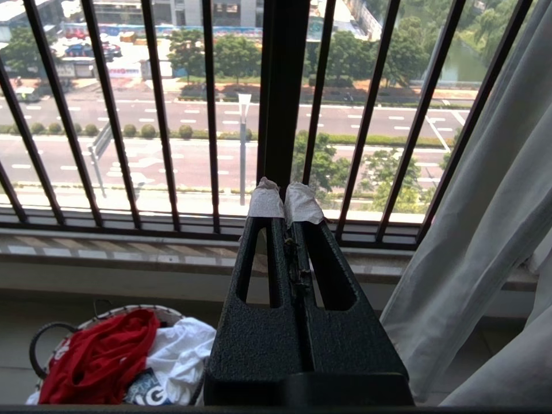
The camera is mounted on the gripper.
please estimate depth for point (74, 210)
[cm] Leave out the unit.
120.0
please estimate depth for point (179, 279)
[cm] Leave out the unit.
122.3
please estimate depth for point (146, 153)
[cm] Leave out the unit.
103.9
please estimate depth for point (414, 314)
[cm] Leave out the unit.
78.8
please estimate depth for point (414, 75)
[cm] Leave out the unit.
88.6
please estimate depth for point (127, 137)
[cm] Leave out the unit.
100.3
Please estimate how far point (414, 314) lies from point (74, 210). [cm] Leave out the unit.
106.1
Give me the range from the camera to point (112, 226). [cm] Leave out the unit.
117.7
